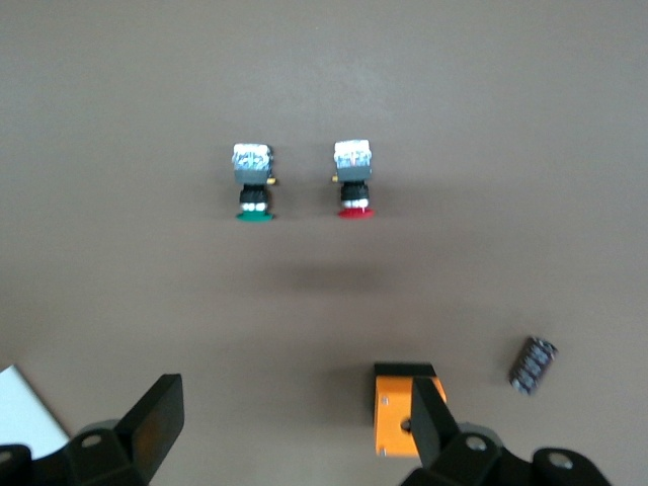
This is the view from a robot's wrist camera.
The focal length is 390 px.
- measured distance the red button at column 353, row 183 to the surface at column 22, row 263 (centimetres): 39.6
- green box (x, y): green box not visible
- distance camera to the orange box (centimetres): 42.4
